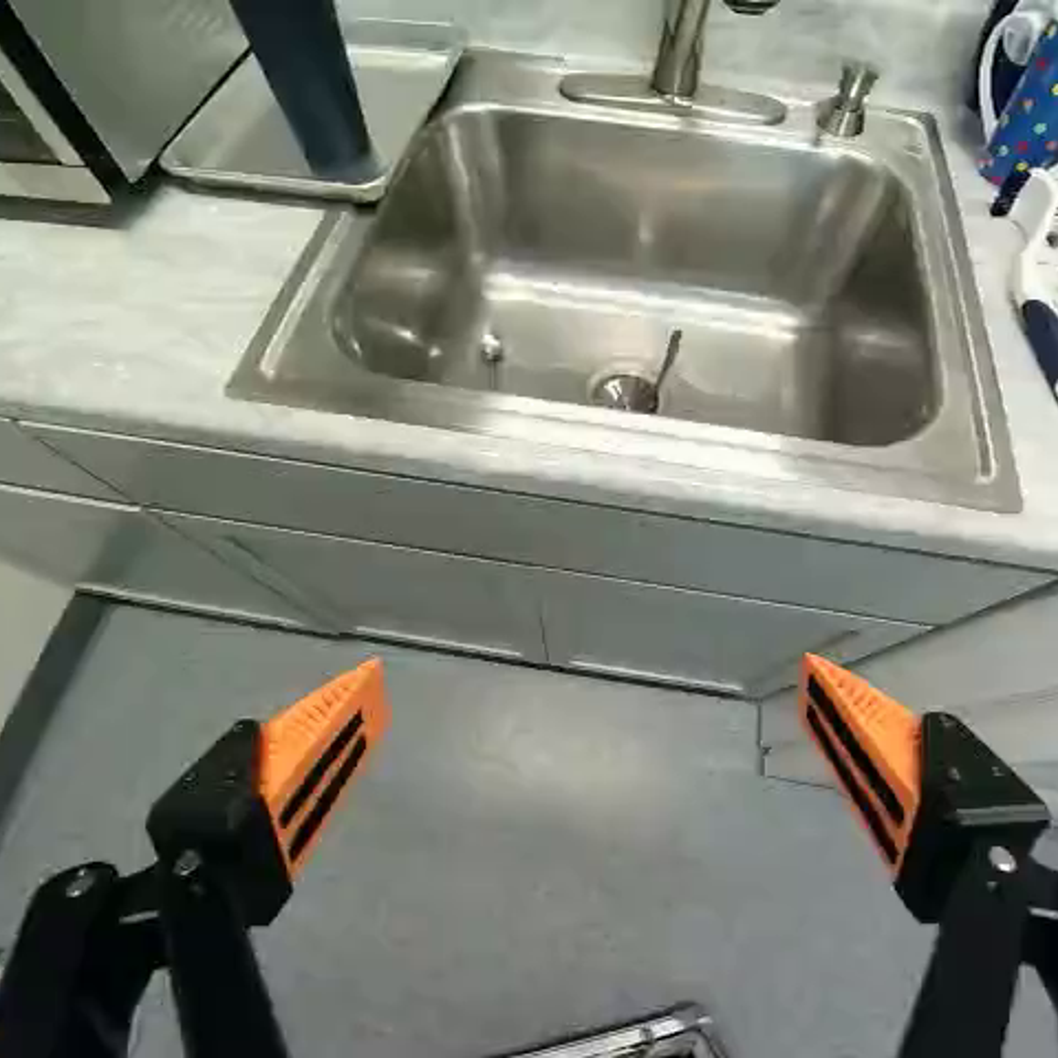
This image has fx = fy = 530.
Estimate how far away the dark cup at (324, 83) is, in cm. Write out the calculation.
Actual size ~ 6.6 cm
Endpoints: (276, 97), (353, 76)
Size in the image = sqrt((353 - 276)**2 + (97 - 76)**2) = 80 px
Depth = focal length * actual size / size in the image = 530 * 6.6 / 80 = 43.7 cm
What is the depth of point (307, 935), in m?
0.868
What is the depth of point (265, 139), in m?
0.493
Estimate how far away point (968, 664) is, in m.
0.504
